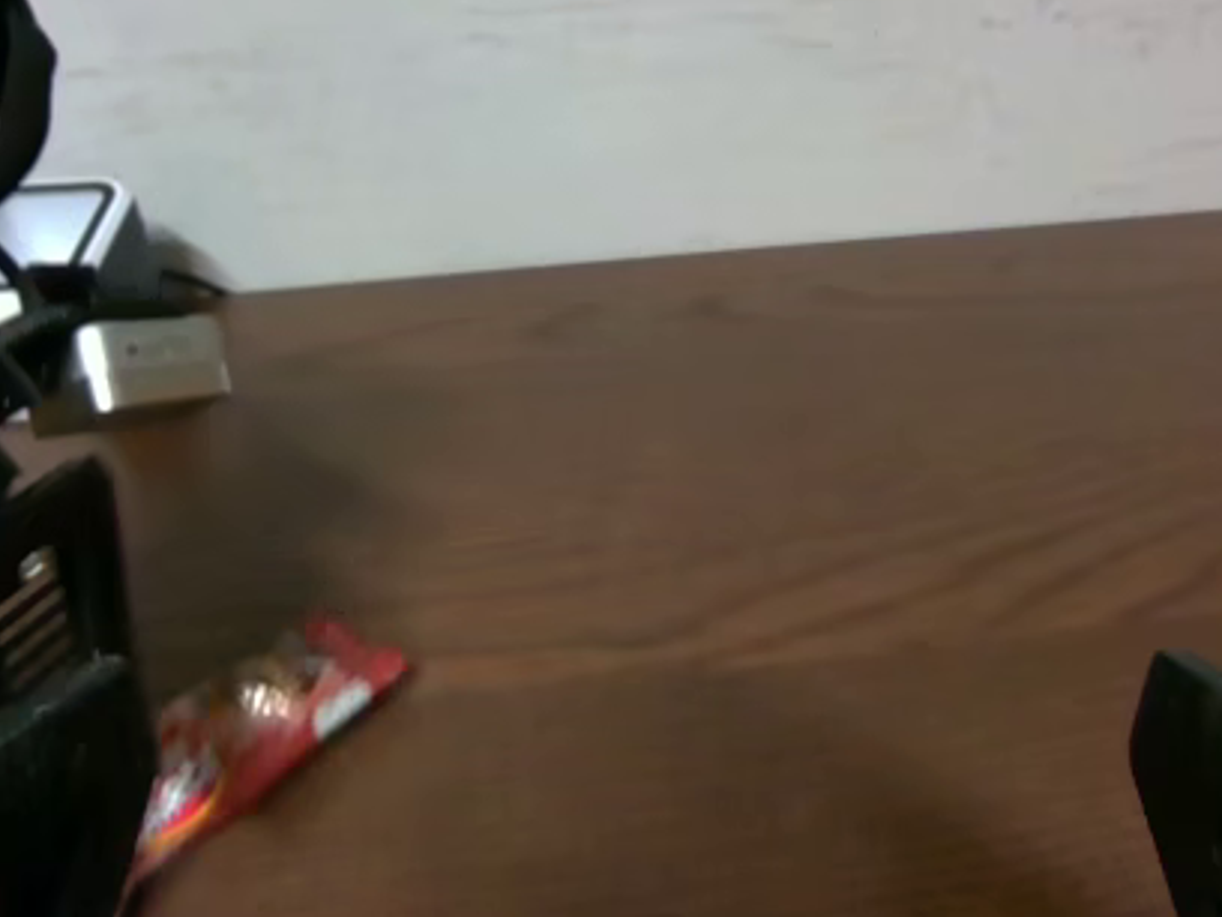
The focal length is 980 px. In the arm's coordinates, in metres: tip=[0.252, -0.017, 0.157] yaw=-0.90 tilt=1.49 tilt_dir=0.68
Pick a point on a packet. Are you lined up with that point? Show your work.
Packet: pixel (253, 720)
Going straight down, the gripper lands: below the image
Error right in the image ≈ -0.125 m
Error up in the image ≈ 0.138 m
Image right, in the arm's axes = (cos(yaw), sin(yaw)) = (cos(-0.90), sin(-0.90)) = (0.622, -0.783)
Image up, in the arm's axes = (-sin(yaw), cos(yaw)) = (0.783, 0.622)
Move = error right × image right + error up × image up = -0.125 × (0.622, -0.783) + 0.138 × (0.783, 0.622) = (0.030, 0.184) m
Goal = tip + move = (0.252, -0.017) + (0.030, 0.184) = (0.282, 0.167) m
Distance to move = √(0.030² + 0.184²) = 0.186 m
Lined up (within 0.02 m)? 0.186 ≥ 0.02, so no
